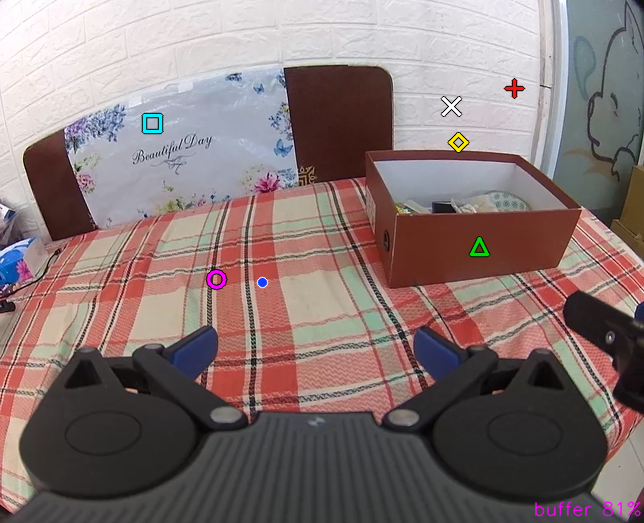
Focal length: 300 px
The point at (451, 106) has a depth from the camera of 56.0 centimetres.
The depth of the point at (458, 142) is 61.4 centimetres.
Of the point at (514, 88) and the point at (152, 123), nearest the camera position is the point at (152, 123).
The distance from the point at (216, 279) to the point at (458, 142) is 60.6 centimetres.
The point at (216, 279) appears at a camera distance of 37.6 centimetres.
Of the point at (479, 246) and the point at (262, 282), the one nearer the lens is the point at (479, 246).
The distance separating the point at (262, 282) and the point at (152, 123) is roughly 38.0 centimetres.
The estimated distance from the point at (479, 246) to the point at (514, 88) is 57.7 centimetres.
